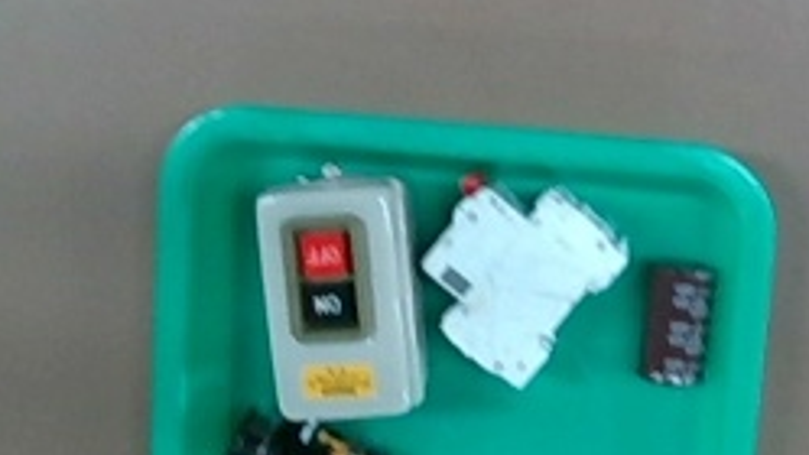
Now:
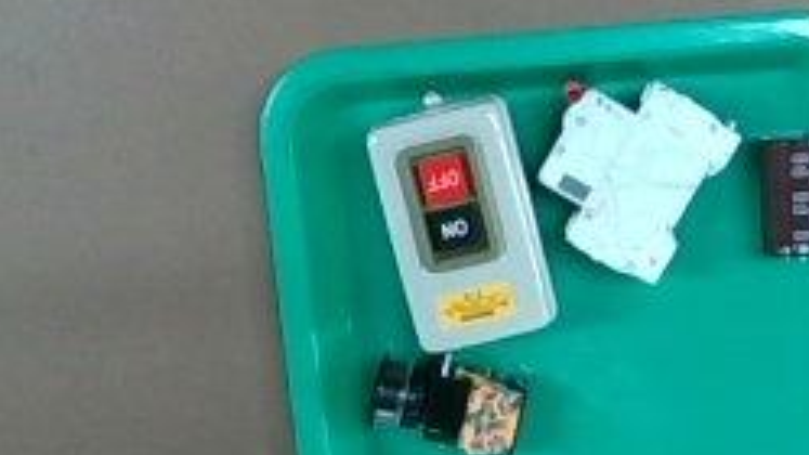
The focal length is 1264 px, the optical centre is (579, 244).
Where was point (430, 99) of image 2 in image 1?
[329, 169]
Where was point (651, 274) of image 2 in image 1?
[518, 378]
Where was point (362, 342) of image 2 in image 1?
[233, 390]
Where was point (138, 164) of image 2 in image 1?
[44, 180]
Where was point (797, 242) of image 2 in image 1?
[668, 370]
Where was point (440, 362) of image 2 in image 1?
[300, 427]
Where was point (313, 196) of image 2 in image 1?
[203, 244]
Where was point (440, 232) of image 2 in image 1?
[313, 304]
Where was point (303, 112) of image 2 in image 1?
[206, 160]
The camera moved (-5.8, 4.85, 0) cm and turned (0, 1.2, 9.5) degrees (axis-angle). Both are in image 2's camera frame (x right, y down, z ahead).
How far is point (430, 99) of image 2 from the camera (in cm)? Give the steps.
Match in image 1: (329, 169)
Lens distortion: small
Without the rotation = (329, 169) rotated by (0, -1.2, -9.5) degrees = (292, 213)
Parallax in x = 292 - 430 = -138 px
Pixels from centre = 292 - 579 = -287 px
Depth = (focal length * move right - pixels from centre * move ahead) / parallax = (1264 * (-5.8) - (-287) * 0) / (-138) = (-7331.2 - 0) / (-138) = -7331.2 / (-138) = 53.1 cm
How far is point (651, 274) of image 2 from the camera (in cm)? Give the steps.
Match in image 1: (518, 378)
Lens distortion: small
Without the rotation = (518, 378) rotated by (0, -1.2, -9.5) degrees = (515, 389)
Parallax in x = 515 - 651 = -136 px
Pixels from centre = 515 - 579 = -64 px
Depth = (focal length * move right - pixels from centre * move ahead) / parallax = (1264 * (-5.8) - (-64) * 0) / (-136) = (-7331.2 - 0) / (-136) = -7331.2 / (-136) = 53.9 cm
